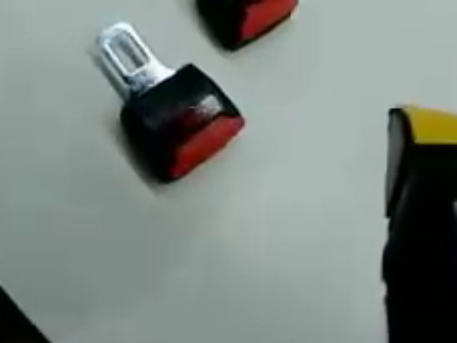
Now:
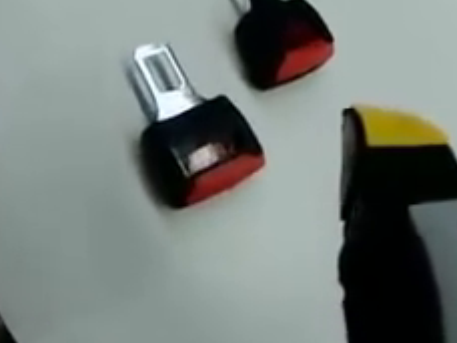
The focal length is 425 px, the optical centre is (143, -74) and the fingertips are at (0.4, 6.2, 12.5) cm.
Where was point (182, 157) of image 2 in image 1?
[162, 131]
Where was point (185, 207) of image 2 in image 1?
[173, 180]
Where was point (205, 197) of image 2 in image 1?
[191, 167]
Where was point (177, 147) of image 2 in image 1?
[155, 122]
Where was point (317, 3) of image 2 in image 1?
out of view
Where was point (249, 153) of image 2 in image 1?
[226, 117]
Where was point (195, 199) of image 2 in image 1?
[181, 171]
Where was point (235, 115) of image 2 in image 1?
[206, 81]
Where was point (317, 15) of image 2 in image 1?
out of view
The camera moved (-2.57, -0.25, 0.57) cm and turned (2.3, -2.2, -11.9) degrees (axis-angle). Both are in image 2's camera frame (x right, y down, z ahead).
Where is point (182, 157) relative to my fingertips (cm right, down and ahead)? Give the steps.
In image 1: (162, 131)
Lens distortion: too large to triangulate
Estimated depth ≈ 17.1 cm
Right of the camera ≈ 1.8 cm
Down from the camera ≈ 10.4 cm
From the fingertips = (right, down, depth) - fingertips = (1.8, 10.4, 17.1) - (0.4, 6.2, 12.5) = (1.4, 4.2, 4.6) cm
Between the fingers? no
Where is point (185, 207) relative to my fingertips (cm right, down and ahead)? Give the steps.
In image 1: (173, 180)
Lens distortion: too large to triangulate
Estimated depth ≈ 17.0 cm
Right of the camera ≈ 2.0 cm
Down from the camera ≈ 13.4 cm
From the fingertips = (right, down, depth) - fingertips = (2.0, 13.4, 17.0) - (0.4, 6.2, 12.5) = (1.6, 7.2, 4.5) cm
Between the fingers? no
